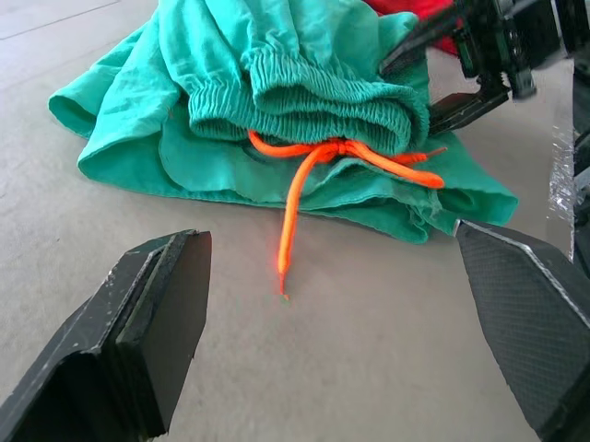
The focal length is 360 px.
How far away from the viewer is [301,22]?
8.07 inches

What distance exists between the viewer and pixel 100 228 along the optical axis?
16.2cm

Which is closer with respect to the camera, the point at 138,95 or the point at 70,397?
the point at 70,397

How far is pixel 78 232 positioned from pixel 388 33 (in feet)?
0.70

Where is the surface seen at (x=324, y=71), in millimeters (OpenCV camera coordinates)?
(15, -78, 191)

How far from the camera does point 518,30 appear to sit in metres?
0.21

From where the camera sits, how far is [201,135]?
0.628 ft

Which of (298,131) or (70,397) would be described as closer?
(70,397)

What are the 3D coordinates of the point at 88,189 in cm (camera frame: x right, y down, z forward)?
(-9.9, -1.4, 17.2)

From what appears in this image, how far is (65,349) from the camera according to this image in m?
0.05

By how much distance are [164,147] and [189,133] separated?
0.02 meters

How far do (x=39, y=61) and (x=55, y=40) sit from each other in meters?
0.03

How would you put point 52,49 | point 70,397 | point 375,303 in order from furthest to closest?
point 52,49
point 375,303
point 70,397

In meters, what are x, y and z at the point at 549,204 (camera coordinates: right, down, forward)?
(0.184, -0.010, 0.260)

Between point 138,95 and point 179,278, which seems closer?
point 179,278

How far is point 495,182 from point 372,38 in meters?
0.11

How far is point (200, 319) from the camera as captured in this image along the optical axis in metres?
0.09

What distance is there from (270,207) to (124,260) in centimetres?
12.5

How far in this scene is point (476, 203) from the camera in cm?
20.4

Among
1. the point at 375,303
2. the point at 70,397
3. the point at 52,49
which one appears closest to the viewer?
the point at 70,397

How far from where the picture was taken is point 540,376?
0.07m

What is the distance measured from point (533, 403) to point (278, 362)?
0.10 m

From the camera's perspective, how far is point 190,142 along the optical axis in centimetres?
19.0
